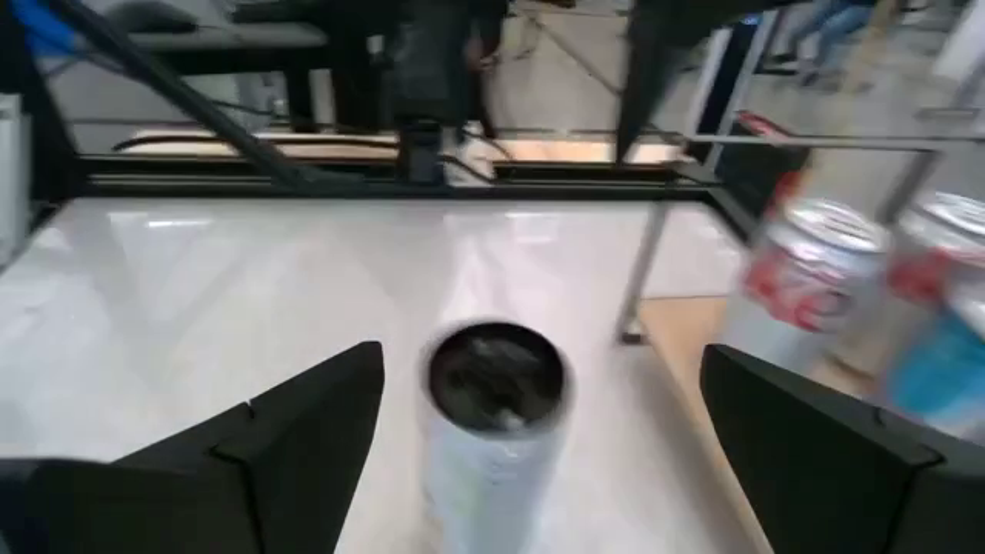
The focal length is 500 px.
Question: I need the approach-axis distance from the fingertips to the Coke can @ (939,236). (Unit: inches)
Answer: around 8 in

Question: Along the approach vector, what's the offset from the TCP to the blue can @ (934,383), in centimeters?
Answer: around 9 cm

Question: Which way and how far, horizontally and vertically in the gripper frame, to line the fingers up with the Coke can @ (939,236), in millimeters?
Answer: right 253 mm and down 24 mm

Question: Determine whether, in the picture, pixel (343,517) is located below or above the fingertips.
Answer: below

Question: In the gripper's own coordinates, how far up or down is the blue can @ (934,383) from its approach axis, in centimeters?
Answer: down 6 cm

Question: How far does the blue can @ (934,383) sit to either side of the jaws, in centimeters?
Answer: right 18 cm

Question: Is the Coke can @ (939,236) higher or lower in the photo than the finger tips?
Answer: higher

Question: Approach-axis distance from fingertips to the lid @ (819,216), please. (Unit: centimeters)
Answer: around 18 cm

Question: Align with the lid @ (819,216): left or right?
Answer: right

